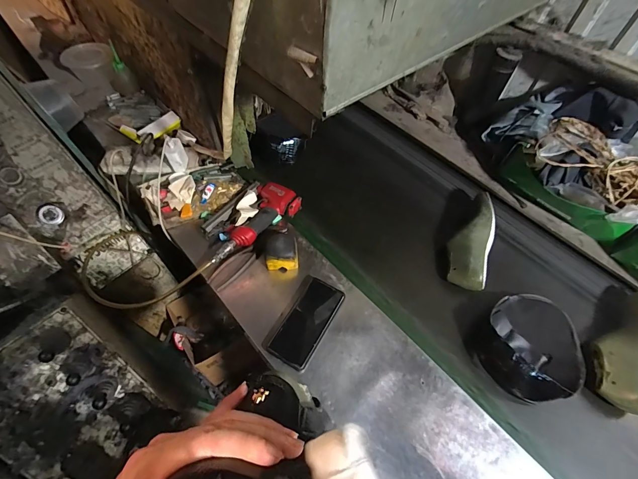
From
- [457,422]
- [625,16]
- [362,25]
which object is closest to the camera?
[362,25]

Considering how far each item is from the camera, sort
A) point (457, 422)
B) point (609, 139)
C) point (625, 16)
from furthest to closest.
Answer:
1. point (609, 139)
2. point (625, 16)
3. point (457, 422)

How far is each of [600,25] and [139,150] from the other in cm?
106.6

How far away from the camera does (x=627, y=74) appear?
2.117 feet

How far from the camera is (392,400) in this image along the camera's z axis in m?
0.556

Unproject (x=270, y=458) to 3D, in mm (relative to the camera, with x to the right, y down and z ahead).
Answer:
(-30, 134, 195)

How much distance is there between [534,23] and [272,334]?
90.0 centimetres

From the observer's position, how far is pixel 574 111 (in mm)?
745

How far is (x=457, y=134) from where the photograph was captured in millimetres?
932

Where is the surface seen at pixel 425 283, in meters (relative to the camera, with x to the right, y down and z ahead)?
(0.231, 0.095, 0.689)

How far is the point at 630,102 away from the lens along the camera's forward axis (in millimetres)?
657

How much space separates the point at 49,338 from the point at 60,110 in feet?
2.256

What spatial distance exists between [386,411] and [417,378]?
0.270ft

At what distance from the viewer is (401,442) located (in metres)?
0.522

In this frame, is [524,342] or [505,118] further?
[505,118]

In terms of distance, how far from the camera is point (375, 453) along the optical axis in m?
0.504

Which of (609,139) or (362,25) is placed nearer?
(362,25)

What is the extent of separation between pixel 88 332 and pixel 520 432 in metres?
0.813

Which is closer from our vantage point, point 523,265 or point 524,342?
point 524,342

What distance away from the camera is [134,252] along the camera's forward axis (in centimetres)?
87.0

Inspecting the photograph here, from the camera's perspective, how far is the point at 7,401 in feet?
1.818

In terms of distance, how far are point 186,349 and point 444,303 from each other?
2.726 feet

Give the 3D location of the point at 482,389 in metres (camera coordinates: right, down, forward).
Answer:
(0.303, 0.278, 0.591)
